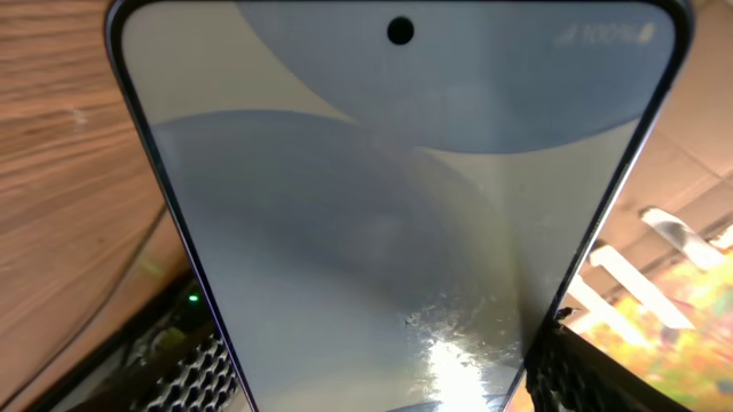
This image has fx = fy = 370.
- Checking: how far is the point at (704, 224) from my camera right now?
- 33.0 inches
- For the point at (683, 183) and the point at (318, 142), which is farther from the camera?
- the point at (683, 183)
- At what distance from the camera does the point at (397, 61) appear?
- 2.0 inches
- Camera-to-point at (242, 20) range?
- 1.8 inches
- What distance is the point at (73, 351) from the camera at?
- 14.6 inches
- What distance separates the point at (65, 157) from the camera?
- 7.8 inches
